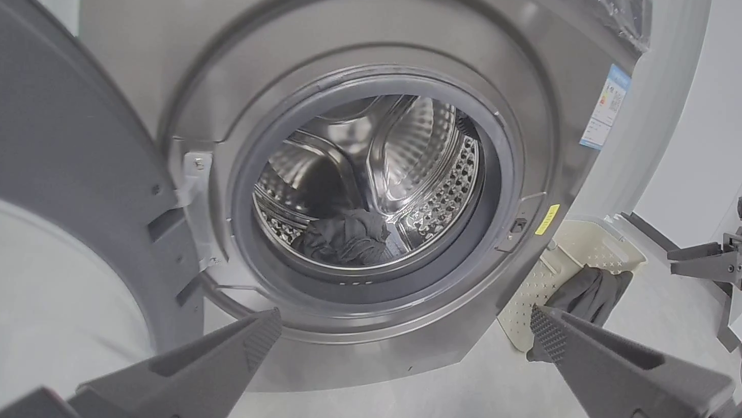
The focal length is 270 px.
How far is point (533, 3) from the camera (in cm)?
20.1
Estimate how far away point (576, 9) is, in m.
0.212
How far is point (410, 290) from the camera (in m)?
0.377
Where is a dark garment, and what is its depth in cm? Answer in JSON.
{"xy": [351, 238], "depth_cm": 45.6}
